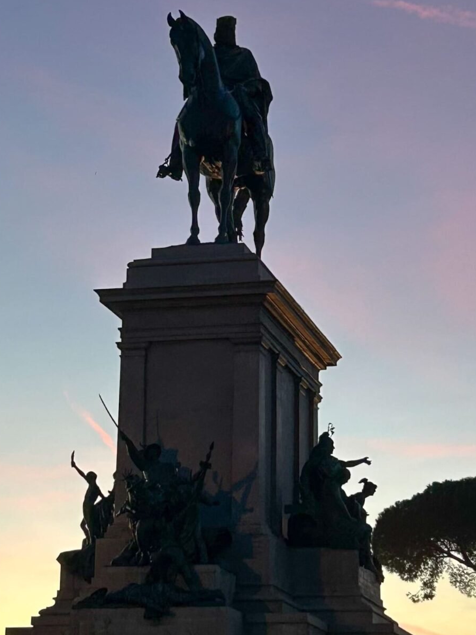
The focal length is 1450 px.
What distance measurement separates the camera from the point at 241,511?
19212 millimetres

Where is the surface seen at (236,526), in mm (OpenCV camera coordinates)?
(-18, 2738, 19093)

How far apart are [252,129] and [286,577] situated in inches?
290

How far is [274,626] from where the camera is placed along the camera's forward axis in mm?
18034

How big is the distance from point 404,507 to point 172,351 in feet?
84.9

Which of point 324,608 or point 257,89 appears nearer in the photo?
point 324,608

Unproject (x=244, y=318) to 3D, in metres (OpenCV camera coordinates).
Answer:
(0.09, 0.01, 19.99)

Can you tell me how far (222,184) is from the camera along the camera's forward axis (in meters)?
22.4

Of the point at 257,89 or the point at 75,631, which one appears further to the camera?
the point at 257,89

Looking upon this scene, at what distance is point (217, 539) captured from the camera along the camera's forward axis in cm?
1875

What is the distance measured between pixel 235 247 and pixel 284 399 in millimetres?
2391

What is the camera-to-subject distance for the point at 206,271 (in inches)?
801

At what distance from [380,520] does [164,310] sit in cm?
2629

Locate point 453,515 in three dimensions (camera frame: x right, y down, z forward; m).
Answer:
(6.50, 5.98, 43.96)

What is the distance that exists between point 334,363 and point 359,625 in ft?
19.3

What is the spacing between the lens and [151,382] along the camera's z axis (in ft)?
66.2

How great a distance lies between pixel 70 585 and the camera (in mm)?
20172

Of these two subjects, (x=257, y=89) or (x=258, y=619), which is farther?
(x=257, y=89)

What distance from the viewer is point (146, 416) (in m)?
20.0

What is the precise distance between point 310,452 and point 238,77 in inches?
241

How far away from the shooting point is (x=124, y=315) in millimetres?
20562
